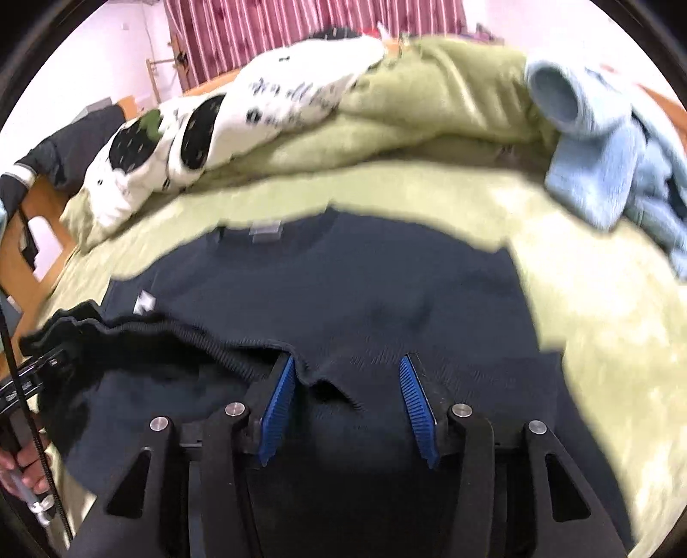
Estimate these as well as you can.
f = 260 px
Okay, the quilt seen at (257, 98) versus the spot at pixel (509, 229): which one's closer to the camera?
The spot at pixel (509, 229).
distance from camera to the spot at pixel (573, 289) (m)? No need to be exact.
0.20 m.
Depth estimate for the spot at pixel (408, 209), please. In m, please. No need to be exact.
0.31 m.
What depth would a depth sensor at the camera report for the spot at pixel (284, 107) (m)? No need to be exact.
0.34 m.
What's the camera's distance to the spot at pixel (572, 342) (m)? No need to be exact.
0.16 m.
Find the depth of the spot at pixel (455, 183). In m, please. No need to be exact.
0.35 m.
